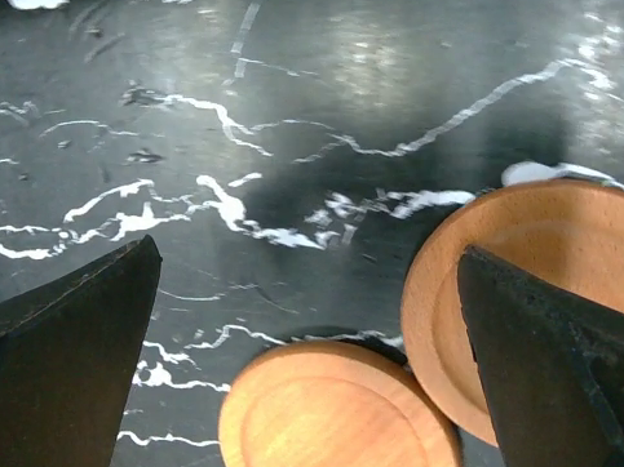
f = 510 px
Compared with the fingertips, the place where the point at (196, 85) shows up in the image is higher.
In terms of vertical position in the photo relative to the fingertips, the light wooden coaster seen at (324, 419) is further down.
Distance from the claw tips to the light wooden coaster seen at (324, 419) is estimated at 7.0 centimeters.
